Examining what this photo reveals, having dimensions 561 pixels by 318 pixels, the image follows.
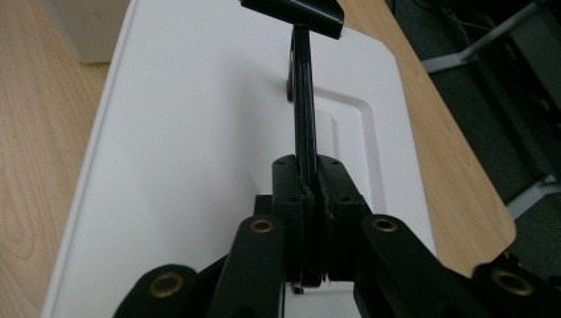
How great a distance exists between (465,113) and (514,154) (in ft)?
1.113

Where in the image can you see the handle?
(302, 111)

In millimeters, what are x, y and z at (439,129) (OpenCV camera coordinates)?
(215, -40, 385)

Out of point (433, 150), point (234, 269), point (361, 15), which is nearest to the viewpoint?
point (234, 269)

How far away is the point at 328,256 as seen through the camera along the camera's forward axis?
78mm

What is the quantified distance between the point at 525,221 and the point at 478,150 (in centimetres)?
40.0

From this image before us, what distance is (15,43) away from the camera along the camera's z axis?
0.246m

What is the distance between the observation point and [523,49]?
125.3 centimetres

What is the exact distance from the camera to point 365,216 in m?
0.074

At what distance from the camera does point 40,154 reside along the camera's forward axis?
0.746ft

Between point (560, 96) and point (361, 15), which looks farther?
point (560, 96)

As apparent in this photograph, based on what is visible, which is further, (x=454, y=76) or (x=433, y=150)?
(x=454, y=76)

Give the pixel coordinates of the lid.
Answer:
(200, 133)

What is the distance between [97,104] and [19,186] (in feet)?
0.282

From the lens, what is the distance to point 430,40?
4.868 ft

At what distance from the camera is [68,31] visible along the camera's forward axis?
0.214 metres

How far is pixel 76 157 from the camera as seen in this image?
0.235 metres

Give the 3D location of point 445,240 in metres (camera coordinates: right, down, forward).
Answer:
(0.193, 0.095, 0.333)

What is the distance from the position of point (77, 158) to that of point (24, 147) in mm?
37
